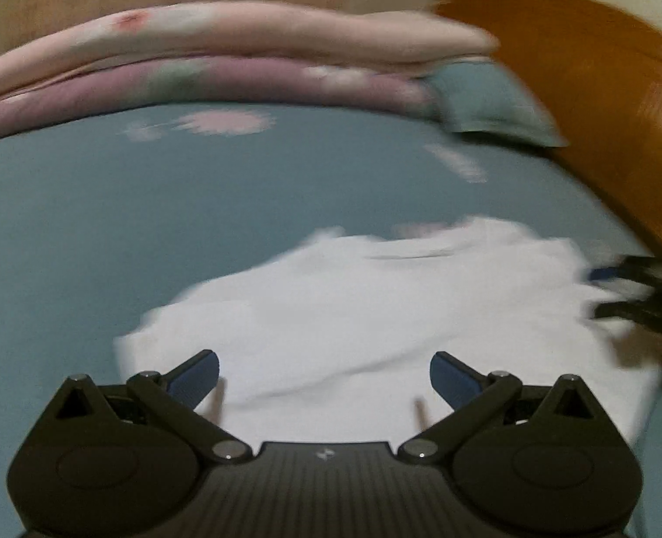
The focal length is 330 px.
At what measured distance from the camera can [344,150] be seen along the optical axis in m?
0.459

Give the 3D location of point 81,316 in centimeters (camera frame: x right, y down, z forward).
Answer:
(-16.6, 3.0, 17.1)

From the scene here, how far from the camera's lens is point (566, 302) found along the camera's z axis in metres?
0.292

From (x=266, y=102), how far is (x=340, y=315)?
1.813 ft

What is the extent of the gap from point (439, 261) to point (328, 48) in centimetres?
56.9

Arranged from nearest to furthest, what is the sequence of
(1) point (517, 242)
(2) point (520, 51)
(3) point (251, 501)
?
(3) point (251, 501), (1) point (517, 242), (2) point (520, 51)

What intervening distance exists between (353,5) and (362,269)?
2384 mm

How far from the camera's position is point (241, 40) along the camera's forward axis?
0.519 meters

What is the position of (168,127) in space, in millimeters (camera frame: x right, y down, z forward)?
(-250, -221, 429)

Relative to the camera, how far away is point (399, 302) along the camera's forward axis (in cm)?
24.0

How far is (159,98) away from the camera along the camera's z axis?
50.8 cm

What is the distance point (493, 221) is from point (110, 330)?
0.393m

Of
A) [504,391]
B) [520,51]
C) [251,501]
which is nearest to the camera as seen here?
[251,501]

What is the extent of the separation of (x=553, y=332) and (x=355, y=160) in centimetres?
33.0

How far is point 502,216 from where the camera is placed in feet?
1.348

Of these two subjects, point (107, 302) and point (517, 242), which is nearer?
point (107, 302)

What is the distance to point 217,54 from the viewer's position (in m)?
0.528

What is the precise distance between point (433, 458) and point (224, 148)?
0.423m

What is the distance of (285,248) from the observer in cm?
26.4

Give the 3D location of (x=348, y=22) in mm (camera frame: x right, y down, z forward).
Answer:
(40, -552, 579)

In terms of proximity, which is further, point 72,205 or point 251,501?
point 72,205

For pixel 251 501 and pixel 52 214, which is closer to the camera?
pixel 251 501

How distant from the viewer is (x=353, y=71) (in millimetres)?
646
